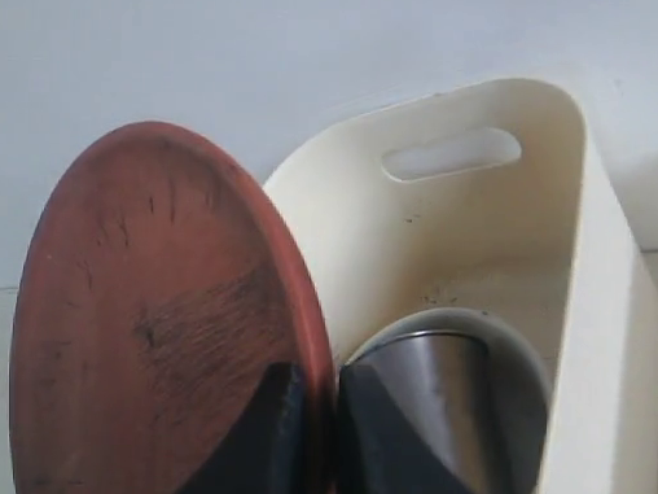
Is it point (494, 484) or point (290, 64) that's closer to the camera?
Point (494, 484).

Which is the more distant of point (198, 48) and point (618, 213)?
Point (198, 48).

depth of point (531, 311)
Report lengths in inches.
About 14.5 inches.

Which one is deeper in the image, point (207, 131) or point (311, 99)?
Point (207, 131).

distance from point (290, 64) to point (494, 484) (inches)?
About 8.3 inches.

